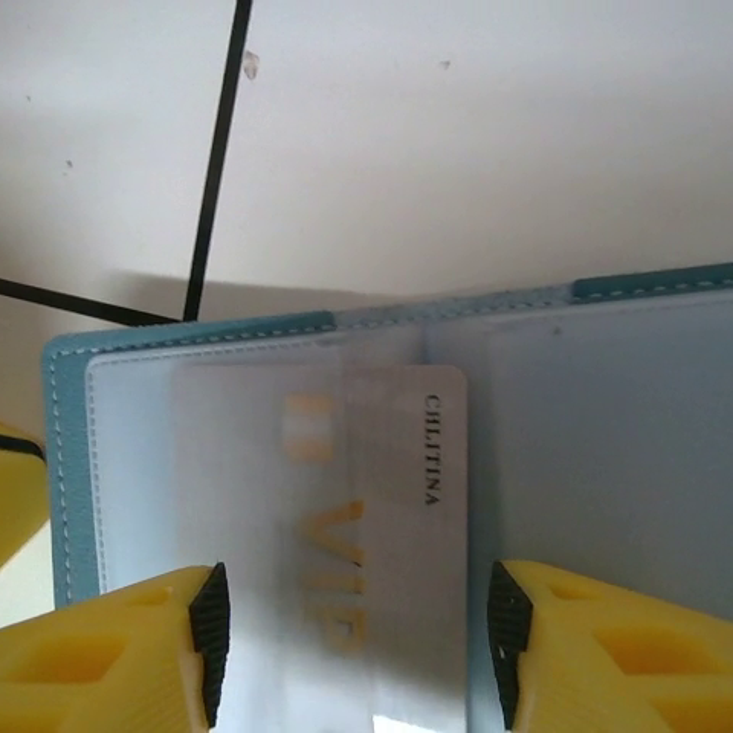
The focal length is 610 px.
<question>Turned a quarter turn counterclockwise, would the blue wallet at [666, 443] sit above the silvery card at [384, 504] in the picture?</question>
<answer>yes</answer>
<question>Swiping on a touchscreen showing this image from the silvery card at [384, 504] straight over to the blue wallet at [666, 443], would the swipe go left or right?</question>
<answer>right</answer>
